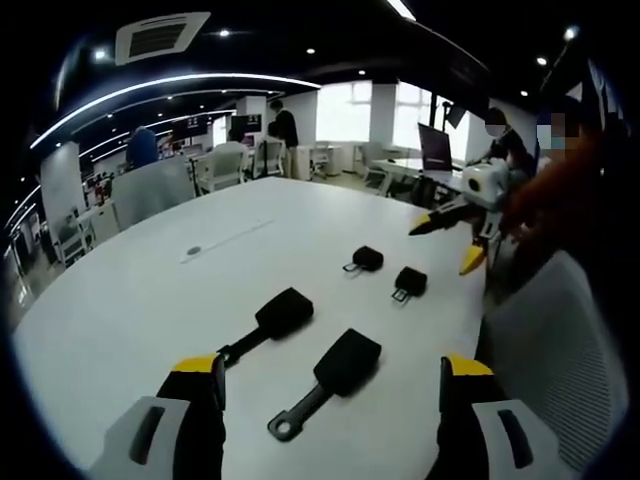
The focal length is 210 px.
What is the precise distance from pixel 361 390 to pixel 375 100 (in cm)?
503.1

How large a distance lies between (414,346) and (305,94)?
6357 millimetres

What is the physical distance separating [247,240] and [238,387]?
14.34 inches

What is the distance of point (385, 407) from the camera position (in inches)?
7.18

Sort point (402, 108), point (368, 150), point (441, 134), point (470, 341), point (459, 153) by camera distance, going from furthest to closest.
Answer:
point (402, 108), point (459, 153), point (368, 150), point (441, 134), point (470, 341)

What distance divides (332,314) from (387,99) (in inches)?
189.21

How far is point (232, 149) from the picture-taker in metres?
2.012

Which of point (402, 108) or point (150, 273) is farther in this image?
point (402, 108)

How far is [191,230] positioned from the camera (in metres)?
0.549

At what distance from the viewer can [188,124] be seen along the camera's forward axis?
7.782 feet

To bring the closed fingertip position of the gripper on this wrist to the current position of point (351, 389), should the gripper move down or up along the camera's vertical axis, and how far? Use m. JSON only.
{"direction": "down", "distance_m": 0.094}

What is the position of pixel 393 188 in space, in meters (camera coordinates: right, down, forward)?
(0.740, -0.764, 2.264)

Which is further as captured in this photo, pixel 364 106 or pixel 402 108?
pixel 364 106

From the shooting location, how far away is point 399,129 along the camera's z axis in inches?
144.50

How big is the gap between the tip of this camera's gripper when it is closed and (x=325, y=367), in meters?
0.113

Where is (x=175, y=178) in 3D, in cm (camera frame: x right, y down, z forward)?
(-79.9, -40.0, 83.7)

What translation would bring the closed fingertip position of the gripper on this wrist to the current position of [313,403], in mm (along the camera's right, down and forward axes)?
(-20, 101, 71)

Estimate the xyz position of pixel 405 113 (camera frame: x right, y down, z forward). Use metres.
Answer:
(1.572, -2.909, 3.429)

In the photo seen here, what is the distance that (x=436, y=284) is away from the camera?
358 millimetres

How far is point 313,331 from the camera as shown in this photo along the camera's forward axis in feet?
0.910

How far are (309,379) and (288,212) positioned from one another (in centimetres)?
52.0

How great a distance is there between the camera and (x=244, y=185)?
992 mm

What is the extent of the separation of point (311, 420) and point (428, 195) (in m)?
1.095

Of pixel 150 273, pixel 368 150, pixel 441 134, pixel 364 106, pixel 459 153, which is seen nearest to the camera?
pixel 150 273

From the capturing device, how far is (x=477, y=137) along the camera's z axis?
8.637 feet

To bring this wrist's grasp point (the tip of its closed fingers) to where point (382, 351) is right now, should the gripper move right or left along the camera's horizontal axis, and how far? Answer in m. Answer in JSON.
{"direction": "right", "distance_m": 0.066}

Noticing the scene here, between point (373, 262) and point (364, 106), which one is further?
point (364, 106)
